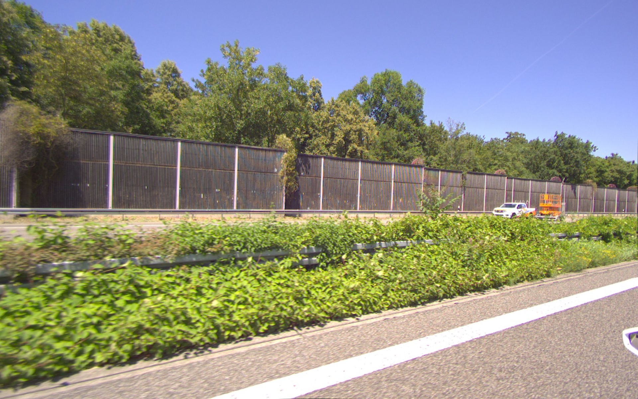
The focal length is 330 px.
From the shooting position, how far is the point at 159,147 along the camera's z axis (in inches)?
886

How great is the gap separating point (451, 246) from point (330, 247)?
2.95m

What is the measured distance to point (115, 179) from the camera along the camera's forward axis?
70.4ft

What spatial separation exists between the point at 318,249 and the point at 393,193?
29.0 meters

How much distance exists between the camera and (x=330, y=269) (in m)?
4.91

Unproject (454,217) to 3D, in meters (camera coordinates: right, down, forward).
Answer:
(3.25, 0.38, 8.02)

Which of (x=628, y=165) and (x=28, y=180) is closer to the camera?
(x=28, y=180)

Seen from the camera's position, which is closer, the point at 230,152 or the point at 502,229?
the point at 502,229

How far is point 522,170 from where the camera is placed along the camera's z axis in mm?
54222

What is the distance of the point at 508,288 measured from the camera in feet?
19.0

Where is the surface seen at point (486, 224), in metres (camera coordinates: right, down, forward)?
(4.23, 0.55, 8.38)

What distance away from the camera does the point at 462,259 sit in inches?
248

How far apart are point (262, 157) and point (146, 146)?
26.4 feet

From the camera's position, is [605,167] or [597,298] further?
[605,167]

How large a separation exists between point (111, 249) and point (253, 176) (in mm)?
21751

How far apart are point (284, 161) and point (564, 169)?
55.0 meters

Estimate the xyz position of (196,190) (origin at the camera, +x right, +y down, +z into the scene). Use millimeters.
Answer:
(-9056, -804, 23701)

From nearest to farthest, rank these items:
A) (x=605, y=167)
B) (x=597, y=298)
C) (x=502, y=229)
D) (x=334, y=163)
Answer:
1. (x=597, y=298)
2. (x=502, y=229)
3. (x=334, y=163)
4. (x=605, y=167)

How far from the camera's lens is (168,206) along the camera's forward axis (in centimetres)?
2297

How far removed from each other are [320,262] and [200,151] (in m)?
20.7

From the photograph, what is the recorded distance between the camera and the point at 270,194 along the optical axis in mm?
26116

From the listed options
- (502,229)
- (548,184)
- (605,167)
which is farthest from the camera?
(605,167)

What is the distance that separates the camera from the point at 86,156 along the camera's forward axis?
2074 centimetres
